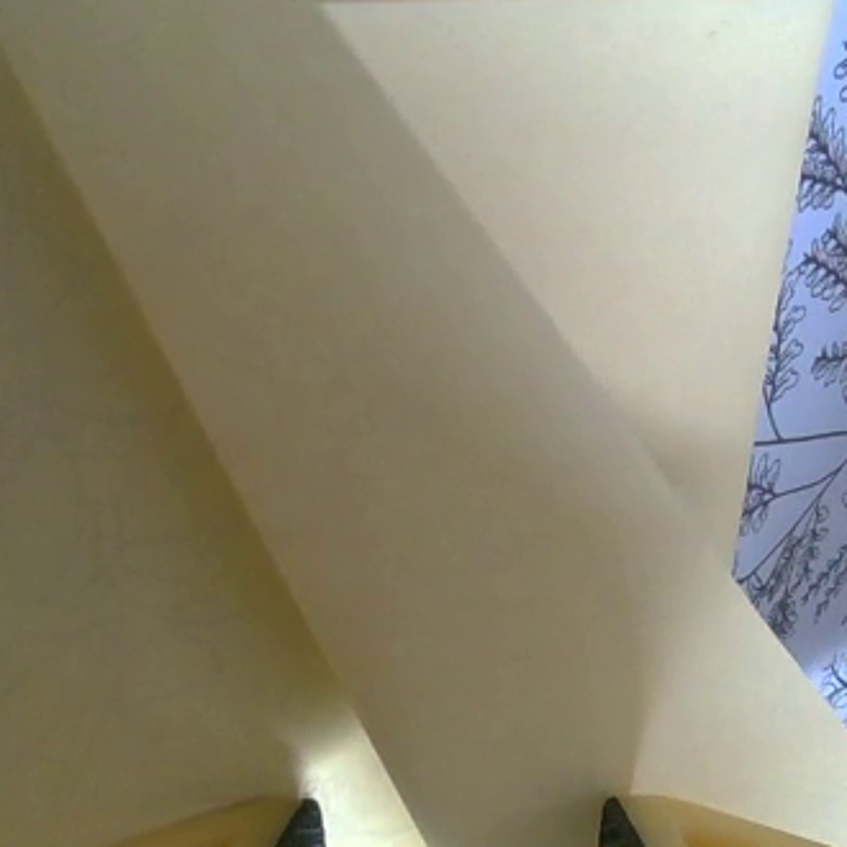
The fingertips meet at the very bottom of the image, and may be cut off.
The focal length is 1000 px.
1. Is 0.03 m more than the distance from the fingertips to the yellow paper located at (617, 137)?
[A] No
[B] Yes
[A] No
